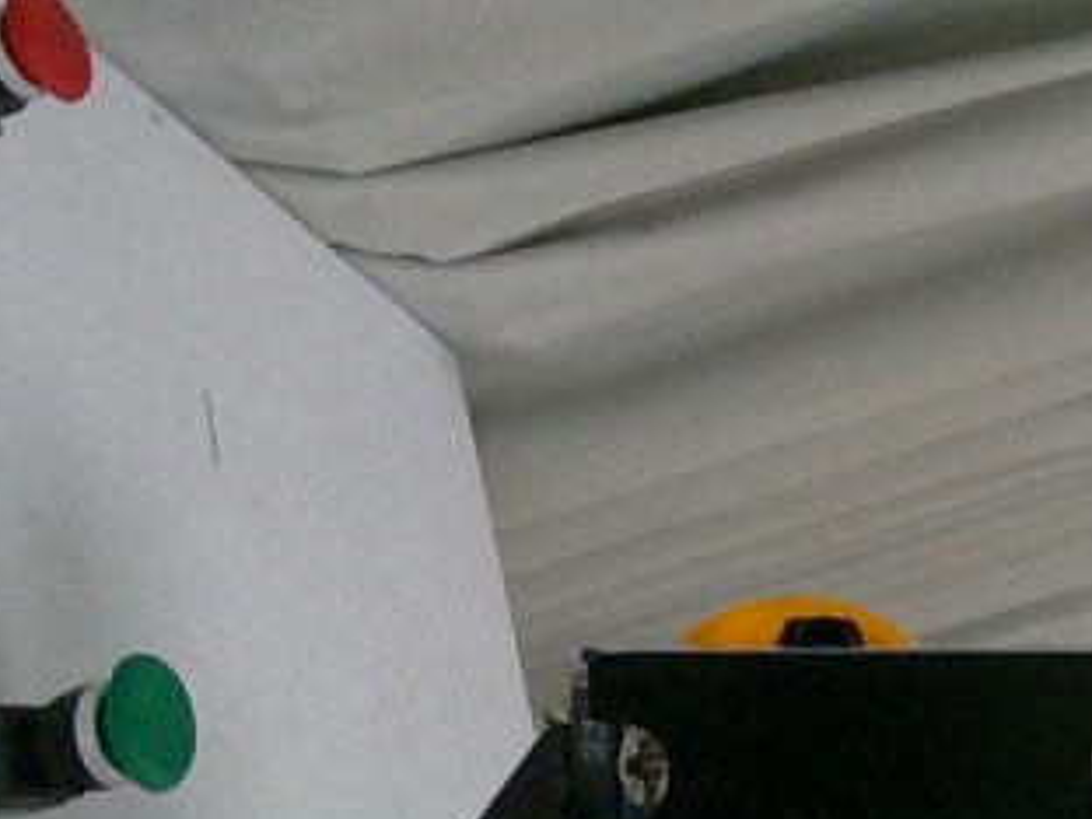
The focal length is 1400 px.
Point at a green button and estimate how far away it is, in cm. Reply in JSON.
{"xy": [145, 722], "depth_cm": 37.3}
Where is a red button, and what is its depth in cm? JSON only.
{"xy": [43, 33], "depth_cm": 42.7}
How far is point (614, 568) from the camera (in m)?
1.247
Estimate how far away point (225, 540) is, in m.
0.605
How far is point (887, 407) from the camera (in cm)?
107.9
